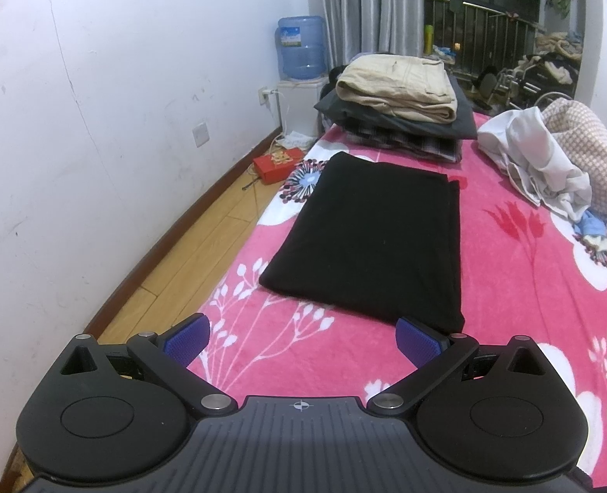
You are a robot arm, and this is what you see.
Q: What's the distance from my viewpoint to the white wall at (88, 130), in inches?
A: 24.8
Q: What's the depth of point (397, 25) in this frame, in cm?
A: 115.1
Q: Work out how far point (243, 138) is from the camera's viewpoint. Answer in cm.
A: 136.5
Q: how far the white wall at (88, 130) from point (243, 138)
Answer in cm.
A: 82.9
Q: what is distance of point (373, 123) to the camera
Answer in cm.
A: 49.3
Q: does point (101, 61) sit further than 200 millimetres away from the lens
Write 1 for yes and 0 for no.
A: 1
